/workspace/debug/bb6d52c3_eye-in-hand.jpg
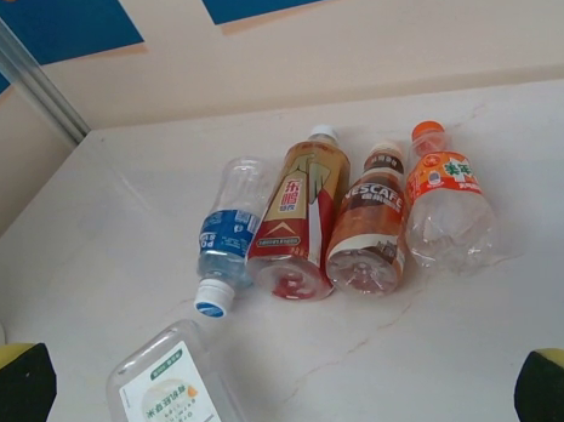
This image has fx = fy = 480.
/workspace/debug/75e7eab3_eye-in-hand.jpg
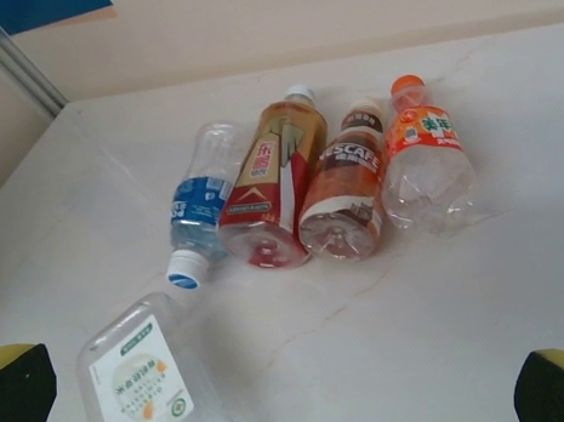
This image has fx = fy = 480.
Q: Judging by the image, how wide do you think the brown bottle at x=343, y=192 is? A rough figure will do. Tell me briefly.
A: Maybe 0.05 m.
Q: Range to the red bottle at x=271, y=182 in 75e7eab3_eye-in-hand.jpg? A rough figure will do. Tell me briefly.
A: About 0.36 m from the camera.
